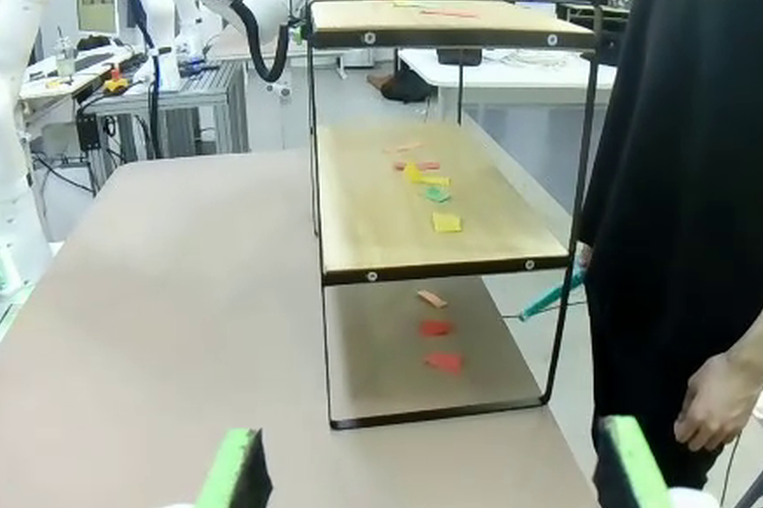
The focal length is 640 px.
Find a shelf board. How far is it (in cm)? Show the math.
Pixel: (376, 215)
Edges: (320, 206), (517, 192)
Size in pixels = sqrt((517 - 320)**2 + (206 - 192)**2) = 197 px
Actual size ~ 19.2 cm
Distance from the camera = focal length * actual size / size in pixels = 640 * 19.2 / 197 = 62.4 cm
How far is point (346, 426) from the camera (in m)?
0.542
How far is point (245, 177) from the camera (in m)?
1.162
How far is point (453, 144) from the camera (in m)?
0.756
